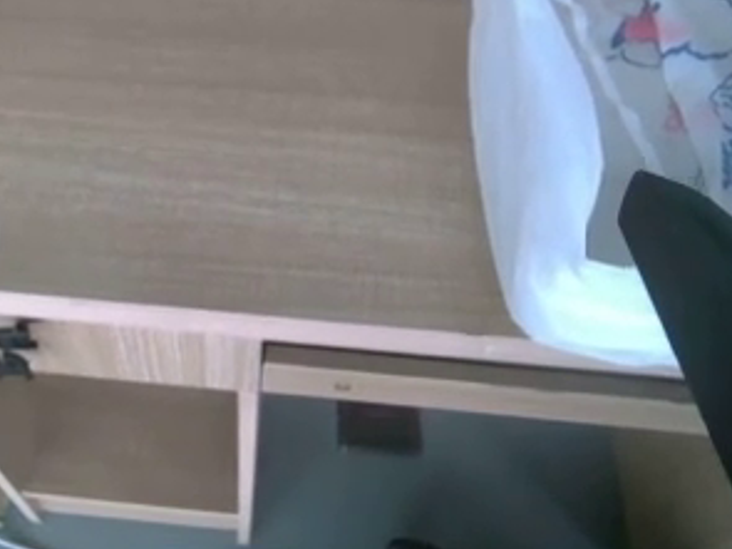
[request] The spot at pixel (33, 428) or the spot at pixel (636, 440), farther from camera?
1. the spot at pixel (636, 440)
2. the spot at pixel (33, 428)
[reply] 1
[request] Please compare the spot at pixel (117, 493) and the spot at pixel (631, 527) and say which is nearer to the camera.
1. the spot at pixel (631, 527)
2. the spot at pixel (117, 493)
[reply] 2
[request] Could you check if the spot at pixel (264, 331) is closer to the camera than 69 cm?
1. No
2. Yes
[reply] 2
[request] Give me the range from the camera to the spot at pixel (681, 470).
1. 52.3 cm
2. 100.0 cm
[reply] 2
